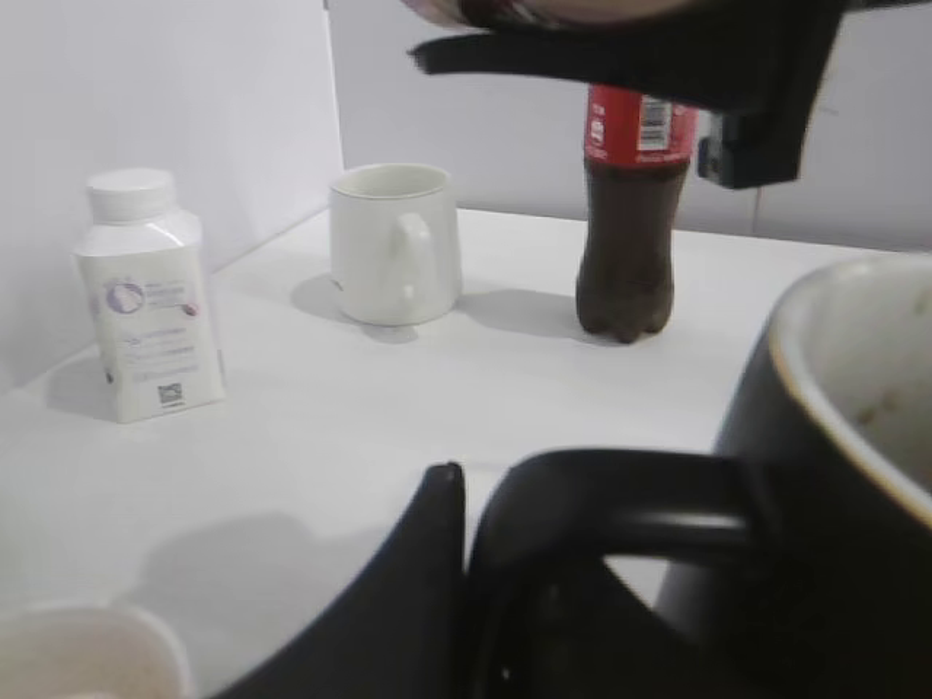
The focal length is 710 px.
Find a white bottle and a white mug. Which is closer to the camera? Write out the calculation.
White bottle: at (147, 299), depth ≈ 36.1 cm
White mug: at (395, 241), depth ≈ 44.8 cm
Comparison: 36.1 < 44.8
Answer: white bottle
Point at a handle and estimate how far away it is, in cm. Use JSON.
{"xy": [612, 488], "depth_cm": 7.5}
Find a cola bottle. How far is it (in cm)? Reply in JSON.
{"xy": [629, 219], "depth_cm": 42.5}
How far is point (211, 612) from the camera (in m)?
0.272
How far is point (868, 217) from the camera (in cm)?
62.1
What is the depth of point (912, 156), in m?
0.589
